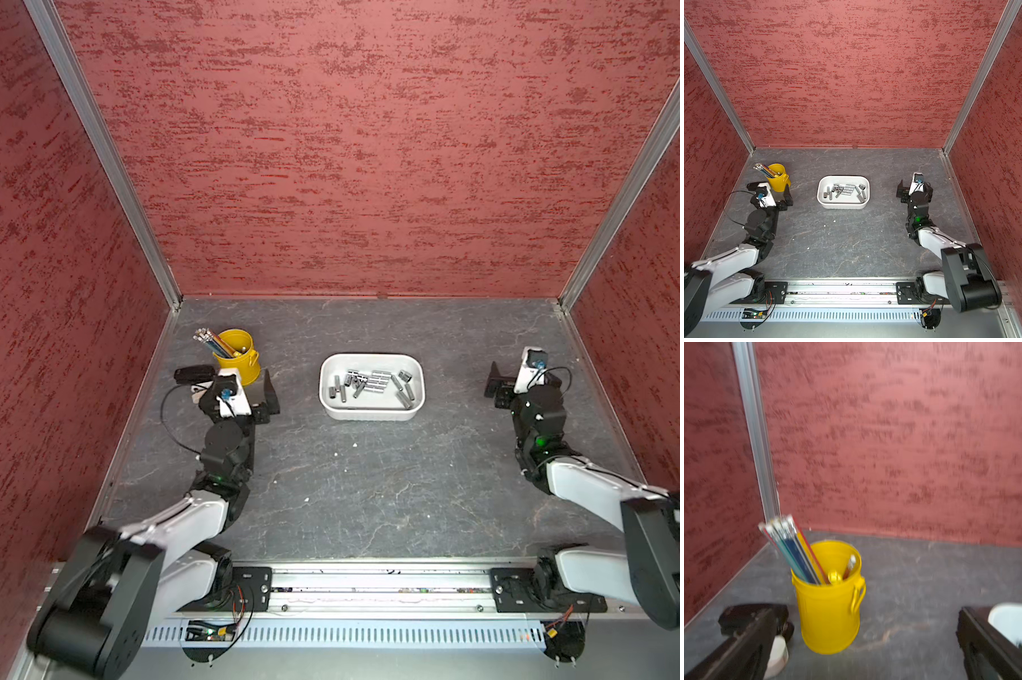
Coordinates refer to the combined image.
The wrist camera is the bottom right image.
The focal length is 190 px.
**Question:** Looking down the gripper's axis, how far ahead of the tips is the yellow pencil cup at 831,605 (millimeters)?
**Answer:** About 101 mm

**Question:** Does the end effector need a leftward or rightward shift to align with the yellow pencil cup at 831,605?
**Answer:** Left

